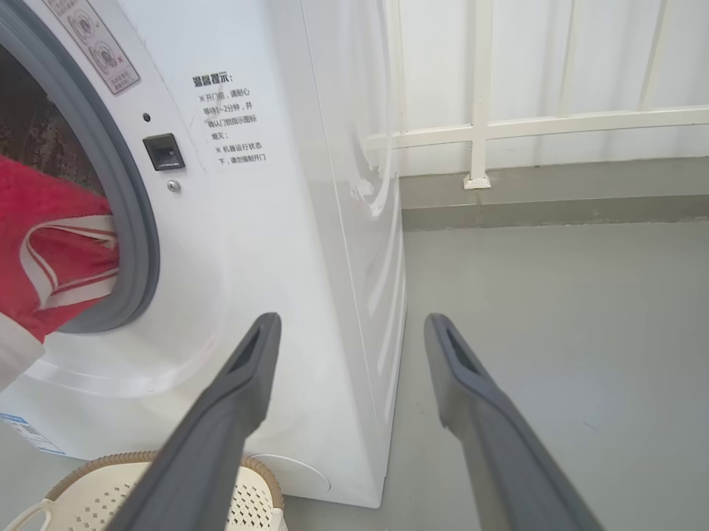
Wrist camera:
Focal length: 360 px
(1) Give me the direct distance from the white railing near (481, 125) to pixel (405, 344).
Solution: My estimate is 57.9 centimeters.
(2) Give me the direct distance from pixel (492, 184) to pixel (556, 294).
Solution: My estimate is 38.7 centimeters.
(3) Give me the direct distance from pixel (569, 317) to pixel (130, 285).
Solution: My estimate is 67.9 centimeters.
